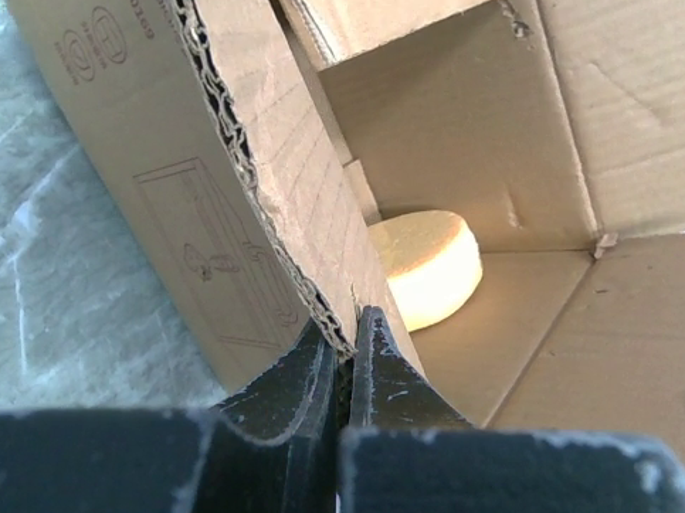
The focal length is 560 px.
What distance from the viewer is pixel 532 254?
1.186ft

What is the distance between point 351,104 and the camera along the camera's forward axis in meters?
0.37

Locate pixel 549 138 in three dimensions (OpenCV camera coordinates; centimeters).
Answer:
(12.2, -7.0, 31.9)

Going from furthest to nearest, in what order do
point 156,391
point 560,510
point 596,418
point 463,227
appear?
point 463,227
point 156,391
point 596,418
point 560,510

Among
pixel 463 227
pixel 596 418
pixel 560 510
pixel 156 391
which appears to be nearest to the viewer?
pixel 560 510

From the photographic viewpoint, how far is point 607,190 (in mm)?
320

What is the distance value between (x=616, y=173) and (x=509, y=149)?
6.3cm

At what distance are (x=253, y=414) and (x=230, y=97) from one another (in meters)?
0.06

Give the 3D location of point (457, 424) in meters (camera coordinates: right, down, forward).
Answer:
(0.016, 0.023, 0.076)

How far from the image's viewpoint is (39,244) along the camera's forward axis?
306 millimetres

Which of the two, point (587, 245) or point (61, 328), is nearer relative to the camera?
point (61, 328)

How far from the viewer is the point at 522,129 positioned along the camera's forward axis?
32.6cm

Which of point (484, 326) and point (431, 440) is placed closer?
point (431, 440)

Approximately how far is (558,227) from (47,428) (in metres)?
0.35

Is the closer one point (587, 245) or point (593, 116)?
point (593, 116)

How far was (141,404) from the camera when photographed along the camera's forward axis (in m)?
0.33

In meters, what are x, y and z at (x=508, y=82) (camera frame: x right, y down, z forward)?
(0.097, -0.101, 0.316)

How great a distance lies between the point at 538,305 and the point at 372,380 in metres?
0.26

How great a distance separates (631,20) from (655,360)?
0.17 meters

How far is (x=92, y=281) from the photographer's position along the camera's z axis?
0.32m

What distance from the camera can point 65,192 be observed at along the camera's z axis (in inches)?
12.64

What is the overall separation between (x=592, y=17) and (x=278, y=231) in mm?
254

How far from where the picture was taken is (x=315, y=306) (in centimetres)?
11.3
